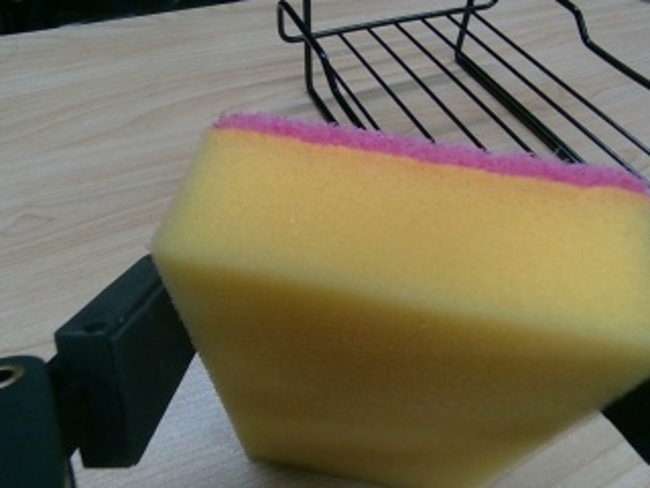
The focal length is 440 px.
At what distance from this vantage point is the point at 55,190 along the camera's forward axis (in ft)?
0.688

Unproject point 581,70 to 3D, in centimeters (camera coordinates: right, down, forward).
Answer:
(17.0, -11.5, 28.9)

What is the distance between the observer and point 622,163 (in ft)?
0.754

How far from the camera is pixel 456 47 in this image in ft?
0.949

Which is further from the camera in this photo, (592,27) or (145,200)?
(592,27)

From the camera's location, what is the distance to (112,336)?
0.212 feet

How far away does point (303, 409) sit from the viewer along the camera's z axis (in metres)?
0.081

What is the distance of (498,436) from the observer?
0.074m

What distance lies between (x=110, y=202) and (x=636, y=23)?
389 millimetres

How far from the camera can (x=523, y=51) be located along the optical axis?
0.912 feet

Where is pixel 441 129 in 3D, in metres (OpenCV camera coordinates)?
(0.066, -0.065, 0.247)

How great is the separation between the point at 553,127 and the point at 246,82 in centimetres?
18.3

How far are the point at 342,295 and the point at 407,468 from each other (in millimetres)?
69

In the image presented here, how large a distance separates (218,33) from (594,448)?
0.311m

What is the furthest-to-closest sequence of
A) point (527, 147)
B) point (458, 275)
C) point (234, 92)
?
point (234, 92) > point (527, 147) > point (458, 275)

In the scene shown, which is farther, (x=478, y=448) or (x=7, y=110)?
(x=7, y=110)

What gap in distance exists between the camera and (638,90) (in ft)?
0.906
